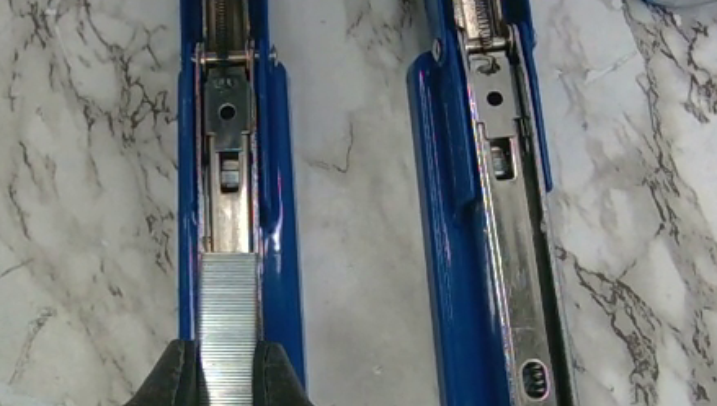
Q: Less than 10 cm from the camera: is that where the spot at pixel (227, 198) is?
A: No
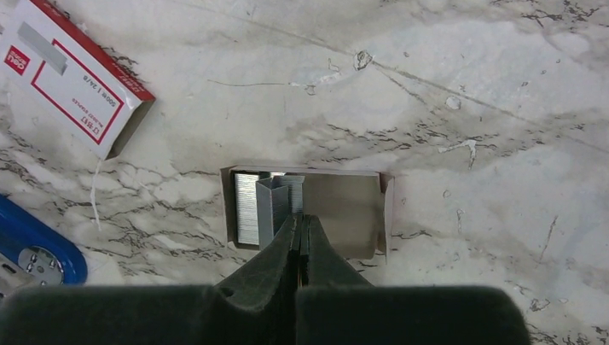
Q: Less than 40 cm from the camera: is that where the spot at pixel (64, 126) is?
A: Yes
